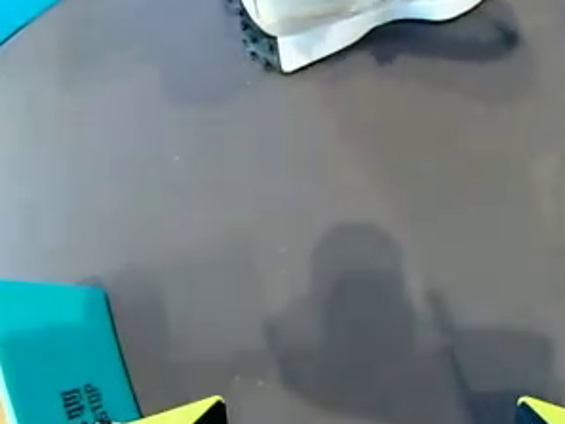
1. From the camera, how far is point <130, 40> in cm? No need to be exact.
Approximately 39 centimeters.
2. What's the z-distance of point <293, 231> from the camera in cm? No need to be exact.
The camera is 31 centimeters from point <293, 231>.
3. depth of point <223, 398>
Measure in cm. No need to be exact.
It's about 30 centimeters away.
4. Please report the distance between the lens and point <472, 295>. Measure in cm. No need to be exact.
The depth is 27 centimeters.
